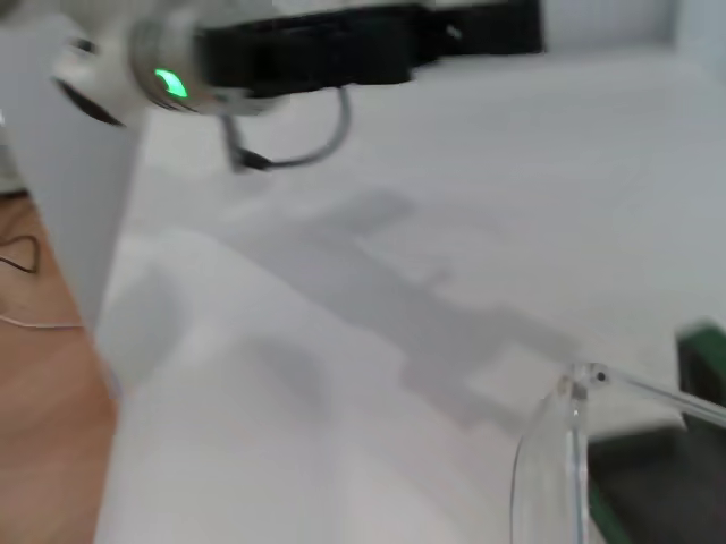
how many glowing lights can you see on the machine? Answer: there's one glowing light on it.
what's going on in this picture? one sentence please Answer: a blurry robot arm with black parts reaches over a white surface, with a clear plastic box and something dark green in the corner and a brown floor off to the side.
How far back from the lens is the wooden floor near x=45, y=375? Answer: About 1382 mm
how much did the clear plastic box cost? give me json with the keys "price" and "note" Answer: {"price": null, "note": "can't tell the price from the photo"}
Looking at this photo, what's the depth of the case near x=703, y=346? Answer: About 298 mm
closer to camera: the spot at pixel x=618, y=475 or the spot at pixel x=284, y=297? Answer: The spot at pixel x=618, y=475
